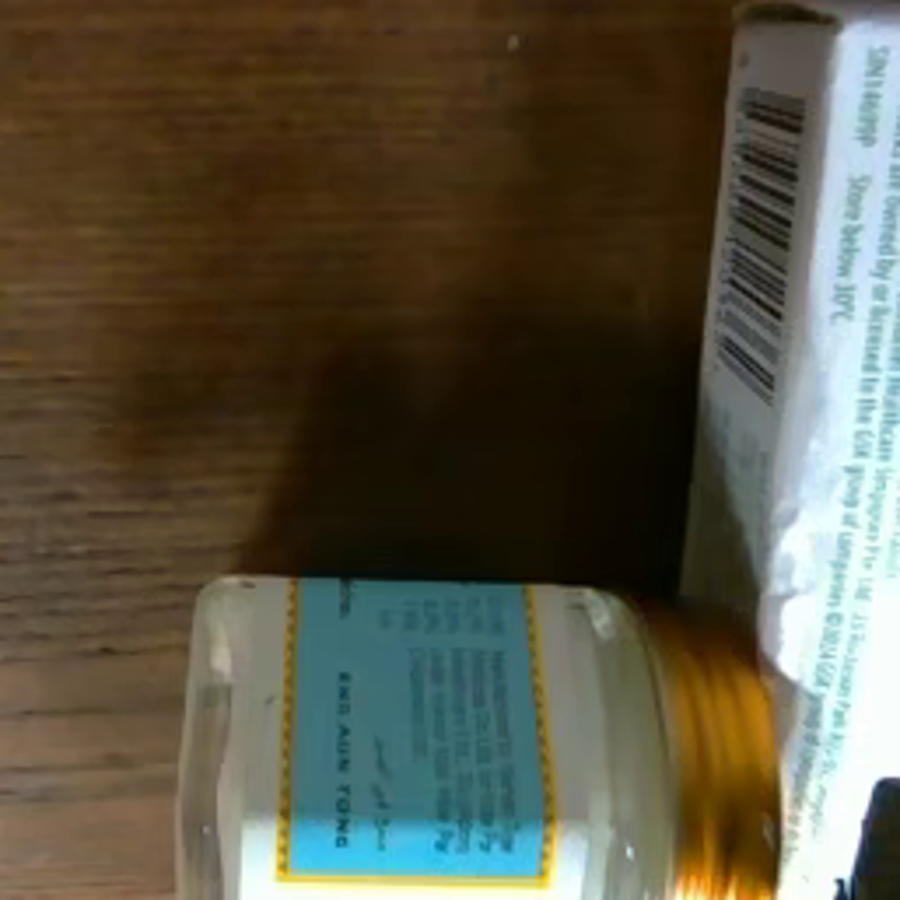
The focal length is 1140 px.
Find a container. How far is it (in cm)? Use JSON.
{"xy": [481, 849], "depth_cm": 9.2}
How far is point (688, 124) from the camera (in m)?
0.113
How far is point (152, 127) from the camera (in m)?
0.109
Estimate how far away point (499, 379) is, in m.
0.121
